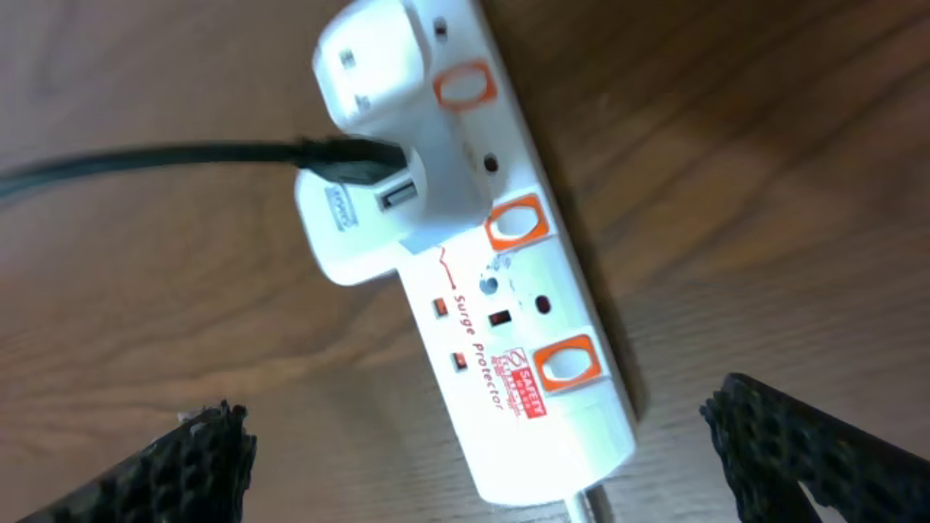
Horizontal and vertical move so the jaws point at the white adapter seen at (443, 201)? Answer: Left: 5 mm; up: 27 mm.
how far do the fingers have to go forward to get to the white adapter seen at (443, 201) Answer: Approximately 68 mm.
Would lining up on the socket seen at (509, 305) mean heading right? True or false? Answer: True.
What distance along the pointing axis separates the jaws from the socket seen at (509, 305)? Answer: Approximately 79 mm.
